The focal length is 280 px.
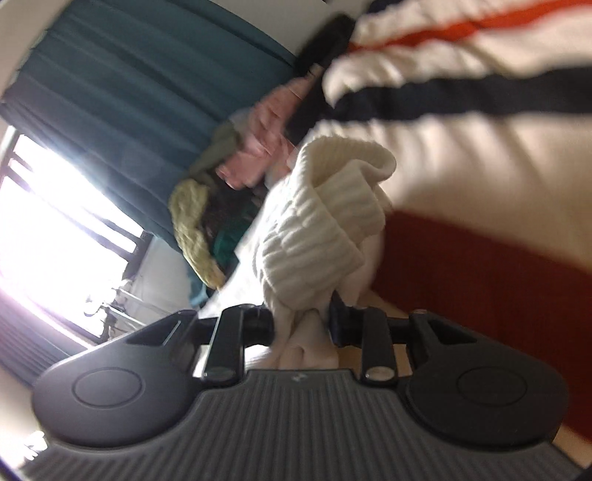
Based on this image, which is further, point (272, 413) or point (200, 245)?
point (200, 245)

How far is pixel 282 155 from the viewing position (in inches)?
43.90

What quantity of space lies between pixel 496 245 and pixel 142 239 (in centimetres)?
191.5

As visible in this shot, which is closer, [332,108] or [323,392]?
[323,392]

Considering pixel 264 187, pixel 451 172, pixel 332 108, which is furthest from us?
pixel 264 187

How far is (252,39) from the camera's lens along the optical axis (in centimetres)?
152.5

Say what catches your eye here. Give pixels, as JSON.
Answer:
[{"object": "bright window", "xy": [48, 222]}]

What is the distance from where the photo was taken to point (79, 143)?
1.23m

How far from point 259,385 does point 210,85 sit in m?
1.82

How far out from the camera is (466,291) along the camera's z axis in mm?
158

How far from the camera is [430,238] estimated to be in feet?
0.68

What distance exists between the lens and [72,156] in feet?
4.03

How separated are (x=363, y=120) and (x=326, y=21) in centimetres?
126.9

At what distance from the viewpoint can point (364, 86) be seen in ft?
1.37

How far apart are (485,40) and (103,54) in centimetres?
201.4

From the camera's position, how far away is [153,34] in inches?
50.24

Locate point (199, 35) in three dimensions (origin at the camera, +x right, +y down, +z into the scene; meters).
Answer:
(-0.672, -1.291, 1.396)

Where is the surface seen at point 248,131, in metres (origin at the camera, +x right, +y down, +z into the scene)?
(-0.256, -0.490, 1.283)
